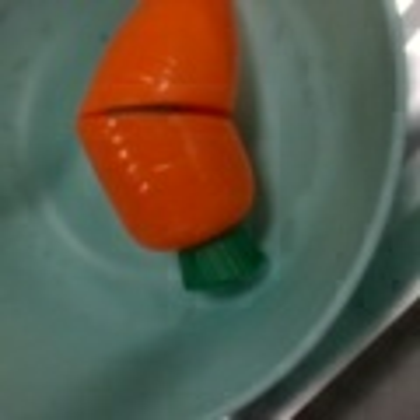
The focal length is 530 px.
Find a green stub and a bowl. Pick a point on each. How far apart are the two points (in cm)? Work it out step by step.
Green stub: pixel (222, 264), depth ≈ 12.2 cm
Bowl: pixel (71, 334), depth ≈ 13.8 cm
Difference across the image ≈ 4.3 cm
Depth difference = 13.8 - 12.2 = 1.6 cm
Straight-line distance = √(difference across the image² + depth difference²) = √(4.3² + 1.6²) = 4.6 cm
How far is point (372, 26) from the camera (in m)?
0.100
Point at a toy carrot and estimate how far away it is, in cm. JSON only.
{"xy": [166, 141], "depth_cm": 11.2}
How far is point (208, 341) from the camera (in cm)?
12.4
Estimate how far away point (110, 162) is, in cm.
11.5
